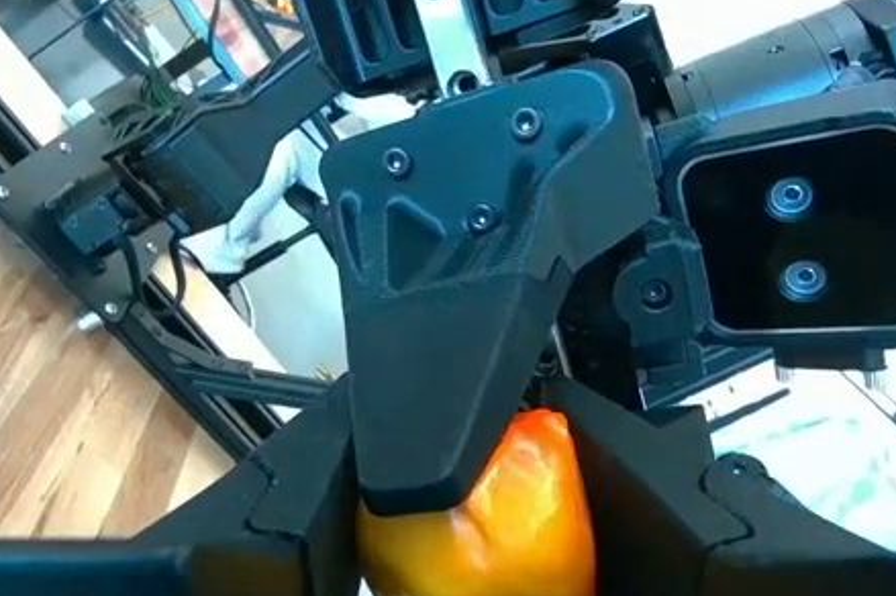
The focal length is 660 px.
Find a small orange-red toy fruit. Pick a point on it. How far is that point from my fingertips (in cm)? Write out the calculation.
Where the fingertips would meet: at (452, 410), depth ≈ 11.0 cm
Small orange-red toy fruit: at (507, 519), depth ≈ 7.3 cm
Ahead = object depth - fingertip depth = 7.3 - 11.0 = -3.7 cm
Right of the fingertips ≈ 0.3 cm
Down from the fingertips ≈ 0.6 cm
Straight-line distance = sqrt(ahead^2 + right^2 + down^2) = sqrt((-3.7)^2 + 0.3^2 + 0.6^2) = 3.8 cm
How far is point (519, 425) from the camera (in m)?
0.084
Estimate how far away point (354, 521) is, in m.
0.084
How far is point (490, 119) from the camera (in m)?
0.118
